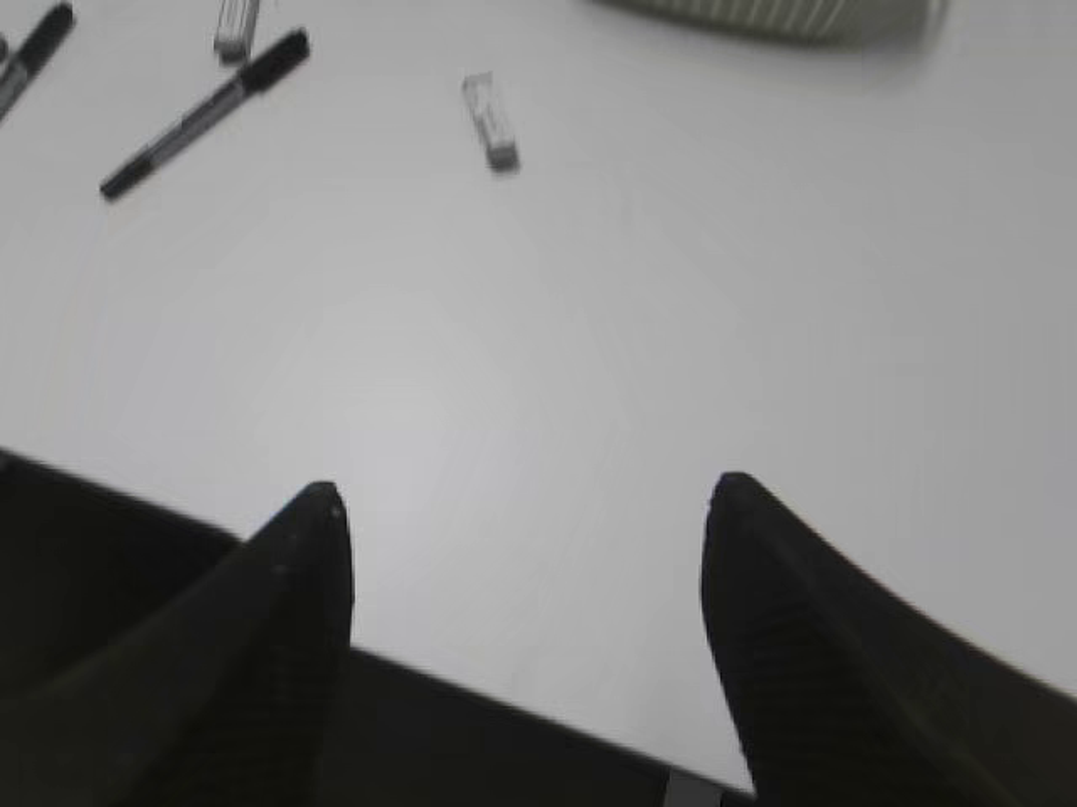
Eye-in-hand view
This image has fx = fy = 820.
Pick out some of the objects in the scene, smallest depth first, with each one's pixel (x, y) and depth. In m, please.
1. black marker pen: [259, 74]; 0.441 m
2. black marker pen: [51, 31]; 0.450 m

